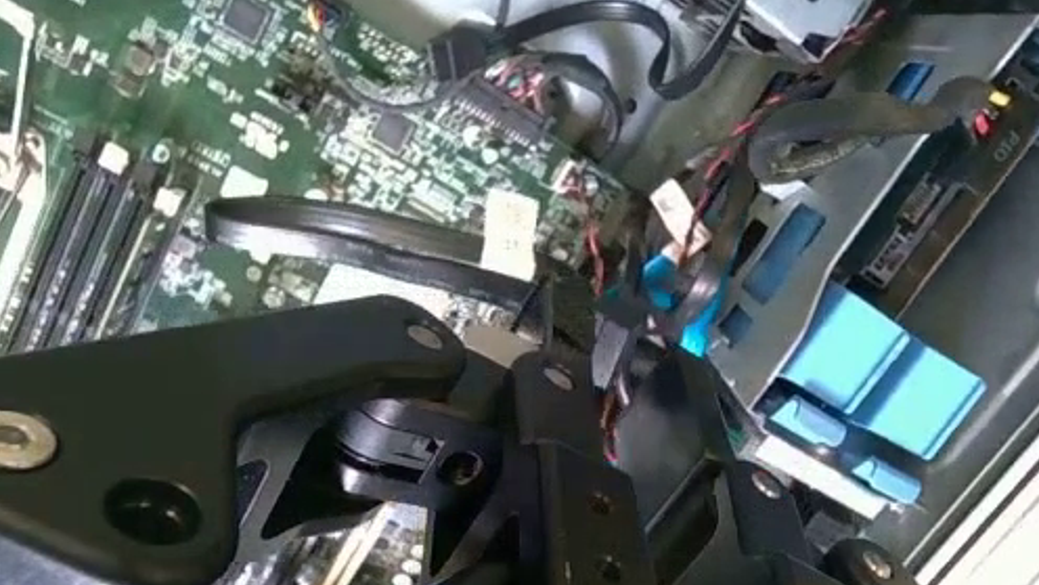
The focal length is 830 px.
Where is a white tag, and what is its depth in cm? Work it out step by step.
Pixel: (510, 214)
Opposite edges: (484, 232), (534, 236)
Size in pixels = sqrt((534 - 484)^2 + (236 - 232)^2) = 50 px
Physical size: about 1.2 cm
Depth = focal length * physical size / size in pixels = 830 * 1.2 / 50 = 19.9 cm
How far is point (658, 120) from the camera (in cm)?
32.2
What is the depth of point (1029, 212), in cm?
25.7
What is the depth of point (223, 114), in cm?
28.8
